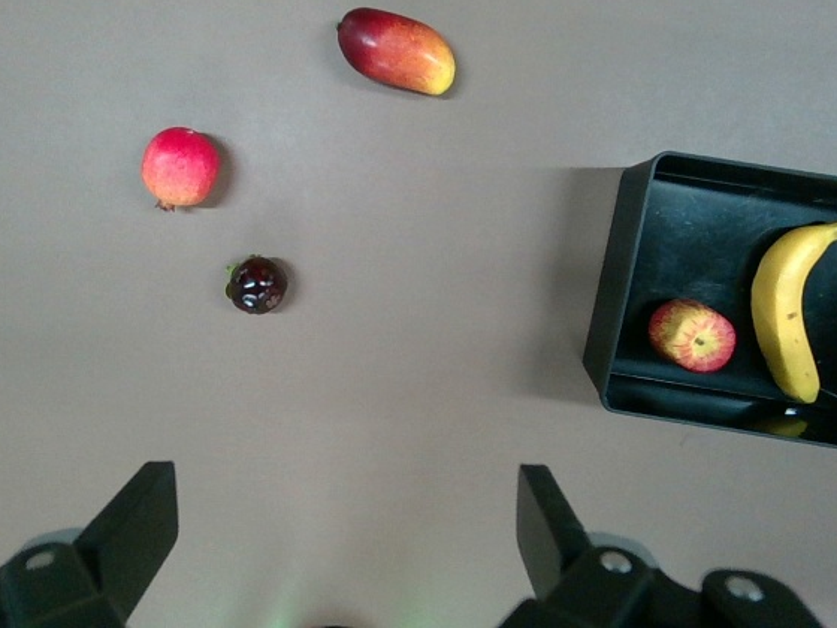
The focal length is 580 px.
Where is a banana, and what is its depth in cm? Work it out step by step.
Position in the image: (785, 268)
Edge pixels: (775, 380), (811, 226)
Apparent span = √((811 - 775)² + (380 - 226)²) = 158 px
True span ≈ 16.3 cm
Distance from the camera = focal length × true span / apparent span = 580 × 16.3 / 158 = 59.8 cm
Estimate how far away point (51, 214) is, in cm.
65.1
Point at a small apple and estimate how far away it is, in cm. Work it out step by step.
Position in the image: (692, 335)
Edge pixels: (677, 362), (707, 307)
Apparent span = √((707 - 677)² + (362 - 307)²) = 63 px
True span ≈ 6.1 cm
Distance from the camera = focal length × true span / apparent span = 580 × 6.1 / 63 = 56.2 cm
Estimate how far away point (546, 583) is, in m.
0.120
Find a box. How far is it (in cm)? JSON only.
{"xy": [695, 223], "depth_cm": 60.8}
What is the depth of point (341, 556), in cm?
69.2
